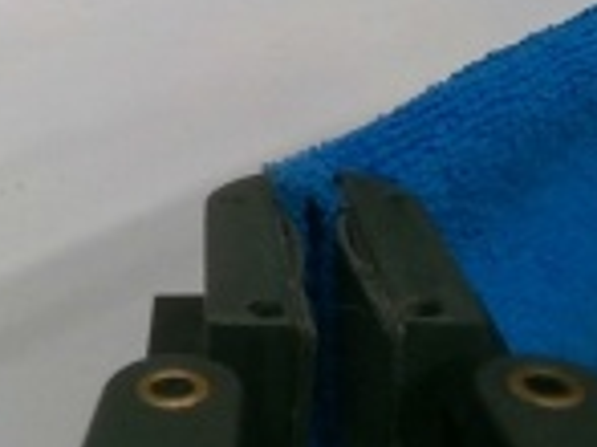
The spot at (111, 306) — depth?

Looks like 26.2cm.

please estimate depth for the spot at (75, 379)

Estimated at 24.0cm.

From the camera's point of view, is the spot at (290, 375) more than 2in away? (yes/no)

yes

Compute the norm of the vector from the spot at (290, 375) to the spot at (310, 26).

They're about 35.0cm apart.

